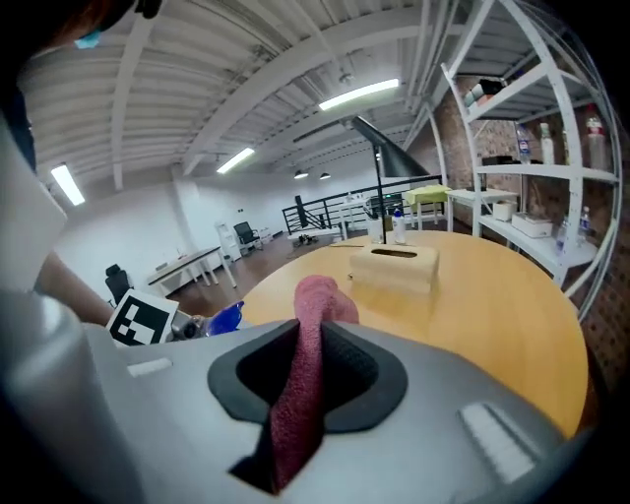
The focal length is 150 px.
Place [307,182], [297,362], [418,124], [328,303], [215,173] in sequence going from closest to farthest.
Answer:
[297,362] < [328,303] < [418,124] < [215,173] < [307,182]

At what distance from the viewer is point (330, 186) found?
5.41m

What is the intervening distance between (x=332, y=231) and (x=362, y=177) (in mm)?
2961

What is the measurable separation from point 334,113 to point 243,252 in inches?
169.76

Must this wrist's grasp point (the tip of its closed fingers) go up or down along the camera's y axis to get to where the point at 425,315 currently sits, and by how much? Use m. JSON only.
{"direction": "down", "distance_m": 0.090}

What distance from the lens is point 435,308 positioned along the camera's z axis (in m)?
0.25

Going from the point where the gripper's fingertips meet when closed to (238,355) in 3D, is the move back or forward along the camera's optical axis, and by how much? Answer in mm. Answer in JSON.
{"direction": "back", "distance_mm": 52}

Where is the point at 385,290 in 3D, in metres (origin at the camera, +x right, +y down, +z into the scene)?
(0.191, 0.116, 0.359)

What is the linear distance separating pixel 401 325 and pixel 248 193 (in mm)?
5261

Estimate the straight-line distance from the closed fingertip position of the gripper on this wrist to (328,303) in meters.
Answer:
0.02

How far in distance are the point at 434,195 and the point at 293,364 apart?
2545 millimetres

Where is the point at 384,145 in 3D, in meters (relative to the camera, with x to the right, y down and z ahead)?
(0.214, -0.305, 0.368)

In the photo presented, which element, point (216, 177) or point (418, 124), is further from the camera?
point (216, 177)

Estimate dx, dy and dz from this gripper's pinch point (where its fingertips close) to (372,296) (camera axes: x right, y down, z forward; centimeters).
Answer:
(16.2, 7.6, 25.2)

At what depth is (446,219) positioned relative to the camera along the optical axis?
8.019 ft

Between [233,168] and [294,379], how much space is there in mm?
5305

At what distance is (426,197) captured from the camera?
1.80m

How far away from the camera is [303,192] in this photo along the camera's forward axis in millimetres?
5742

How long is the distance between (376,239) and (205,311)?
96.06 inches

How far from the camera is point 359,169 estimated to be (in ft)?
16.37

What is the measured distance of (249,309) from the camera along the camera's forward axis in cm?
44.5

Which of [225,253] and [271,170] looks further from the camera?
[271,170]

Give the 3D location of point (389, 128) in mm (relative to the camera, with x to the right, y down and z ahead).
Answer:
(2251, -3491, 3390)

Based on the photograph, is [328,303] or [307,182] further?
[307,182]

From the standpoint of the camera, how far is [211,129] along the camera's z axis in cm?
186.1

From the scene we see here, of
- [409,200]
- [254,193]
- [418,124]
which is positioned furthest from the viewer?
[254,193]

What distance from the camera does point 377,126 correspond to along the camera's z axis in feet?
10.96
